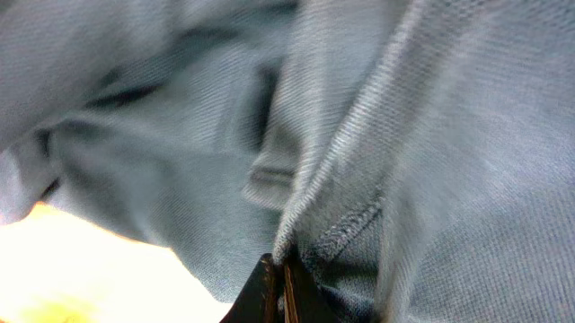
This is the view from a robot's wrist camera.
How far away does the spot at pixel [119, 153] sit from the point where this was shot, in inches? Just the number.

5.2

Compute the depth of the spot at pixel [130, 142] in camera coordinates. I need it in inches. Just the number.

5.0

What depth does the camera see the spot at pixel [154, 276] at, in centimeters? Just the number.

19.1

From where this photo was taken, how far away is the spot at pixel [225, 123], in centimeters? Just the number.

10.7

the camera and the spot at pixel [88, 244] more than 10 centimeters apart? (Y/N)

Y.

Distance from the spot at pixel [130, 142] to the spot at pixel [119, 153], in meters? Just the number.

0.010

